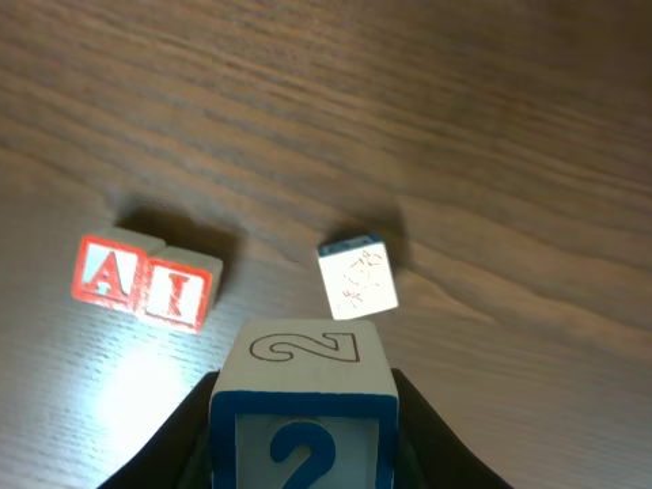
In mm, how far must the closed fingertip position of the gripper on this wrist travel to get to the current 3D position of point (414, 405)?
29

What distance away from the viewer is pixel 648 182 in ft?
0.757

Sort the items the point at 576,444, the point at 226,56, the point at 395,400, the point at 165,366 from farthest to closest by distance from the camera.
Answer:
the point at 576,444 → the point at 165,366 → the point at 226,56 → the point at 395,400

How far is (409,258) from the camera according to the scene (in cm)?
22.8

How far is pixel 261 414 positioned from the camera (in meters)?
0.072

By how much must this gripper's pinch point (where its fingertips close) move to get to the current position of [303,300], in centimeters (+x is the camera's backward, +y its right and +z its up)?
(-13.2, -0.5, 0.5)

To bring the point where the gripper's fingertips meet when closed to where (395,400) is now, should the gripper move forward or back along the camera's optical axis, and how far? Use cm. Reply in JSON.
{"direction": "back", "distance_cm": 2.1}

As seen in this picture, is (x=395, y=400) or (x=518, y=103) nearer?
(x=395, y=400)

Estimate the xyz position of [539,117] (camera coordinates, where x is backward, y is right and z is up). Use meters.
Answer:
(-0.222, 0.104, 0.062)

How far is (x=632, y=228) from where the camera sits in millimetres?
234

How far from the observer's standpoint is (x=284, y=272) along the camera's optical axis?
0.736ft

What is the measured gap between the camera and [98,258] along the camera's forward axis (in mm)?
187

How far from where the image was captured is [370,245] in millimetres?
196

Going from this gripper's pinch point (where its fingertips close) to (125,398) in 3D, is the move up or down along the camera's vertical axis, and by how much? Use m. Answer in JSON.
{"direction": "down", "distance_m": 0.048}

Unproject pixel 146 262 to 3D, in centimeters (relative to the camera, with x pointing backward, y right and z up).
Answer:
(-18.9, -7.9, -0.8)

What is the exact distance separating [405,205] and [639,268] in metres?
0.126

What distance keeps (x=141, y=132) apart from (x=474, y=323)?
19.5cm

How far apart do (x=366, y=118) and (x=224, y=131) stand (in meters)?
0.069

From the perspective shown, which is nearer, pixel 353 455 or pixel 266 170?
pixel 353 455

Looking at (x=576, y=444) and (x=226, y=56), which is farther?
(x=576, y=444)

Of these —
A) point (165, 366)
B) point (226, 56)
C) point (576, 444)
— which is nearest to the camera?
point (226, 56)

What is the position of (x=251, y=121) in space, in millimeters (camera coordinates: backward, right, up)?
(-212, -36, 60)

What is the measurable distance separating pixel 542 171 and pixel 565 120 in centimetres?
2.7

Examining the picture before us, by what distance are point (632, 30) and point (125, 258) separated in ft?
0.852

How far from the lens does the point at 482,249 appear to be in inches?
9.04

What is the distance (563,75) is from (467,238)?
90 millimetres

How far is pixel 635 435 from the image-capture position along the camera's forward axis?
0.824 feet
